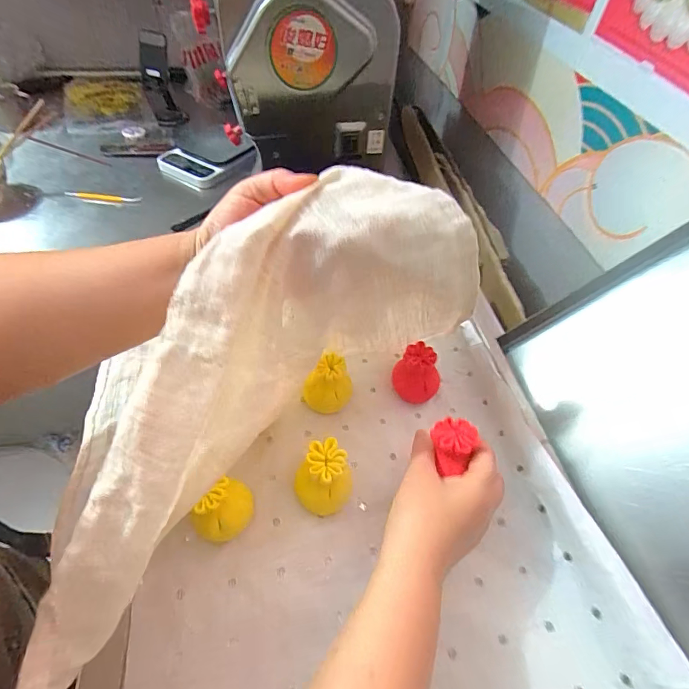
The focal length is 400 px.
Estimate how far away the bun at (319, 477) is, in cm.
34.8
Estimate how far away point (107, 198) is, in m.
0.787
